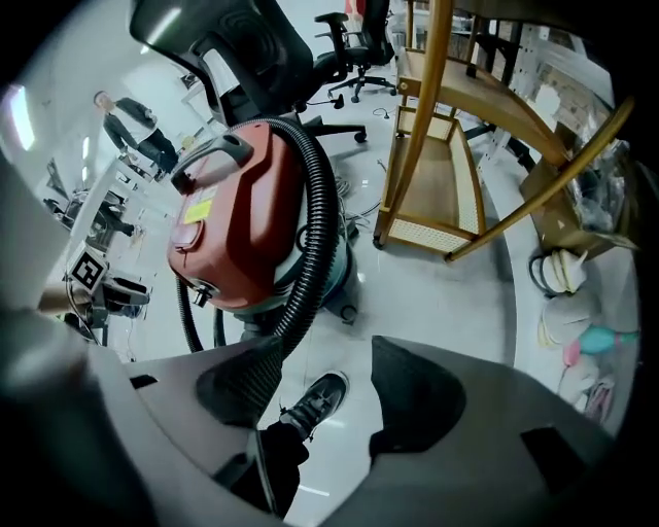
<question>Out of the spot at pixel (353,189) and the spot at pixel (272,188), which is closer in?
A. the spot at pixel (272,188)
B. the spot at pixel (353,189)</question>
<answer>A</answer>
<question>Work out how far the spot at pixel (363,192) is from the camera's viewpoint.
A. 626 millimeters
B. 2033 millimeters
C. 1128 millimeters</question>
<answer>A</answer>
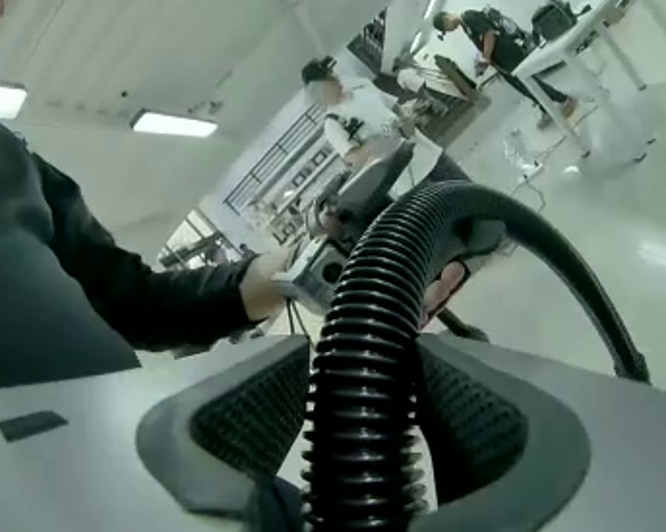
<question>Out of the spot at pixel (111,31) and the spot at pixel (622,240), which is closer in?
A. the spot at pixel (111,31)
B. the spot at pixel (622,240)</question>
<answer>B</answer>
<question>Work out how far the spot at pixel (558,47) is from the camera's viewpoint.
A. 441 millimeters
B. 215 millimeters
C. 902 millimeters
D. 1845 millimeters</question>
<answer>C</answer>
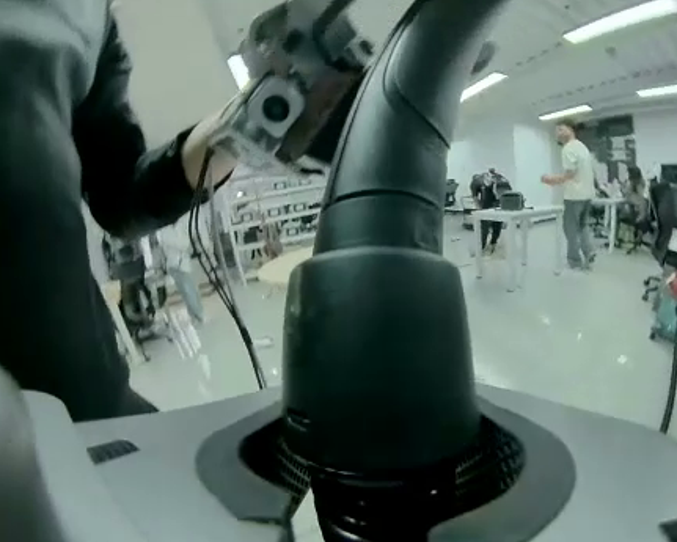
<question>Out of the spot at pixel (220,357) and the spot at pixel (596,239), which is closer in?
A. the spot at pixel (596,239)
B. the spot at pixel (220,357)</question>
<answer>B</answer>
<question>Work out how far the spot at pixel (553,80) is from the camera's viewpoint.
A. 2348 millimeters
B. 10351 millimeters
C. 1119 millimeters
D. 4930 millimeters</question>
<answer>A</answer>
